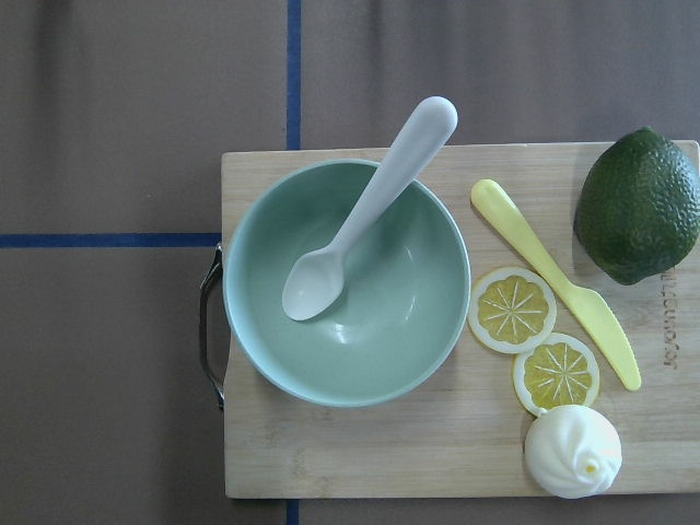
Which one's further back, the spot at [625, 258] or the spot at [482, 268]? The spot at [482, 268].
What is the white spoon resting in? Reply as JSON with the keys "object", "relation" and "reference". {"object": "white spoon", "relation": "in", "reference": "bowl"}
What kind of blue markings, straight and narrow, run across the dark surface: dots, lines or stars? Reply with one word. Lines
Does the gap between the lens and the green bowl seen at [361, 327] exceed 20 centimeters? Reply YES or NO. YES
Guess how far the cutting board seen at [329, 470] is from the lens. 34.4 centimeters.
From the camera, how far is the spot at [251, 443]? Its depth is about 34.6 centimeters.
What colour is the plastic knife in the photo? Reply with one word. Yellow
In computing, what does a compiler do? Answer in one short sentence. A compiler translates source code into a form such as machine code that a computer can run.
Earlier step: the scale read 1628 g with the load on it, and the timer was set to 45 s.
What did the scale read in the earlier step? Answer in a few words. It read 1628 g.
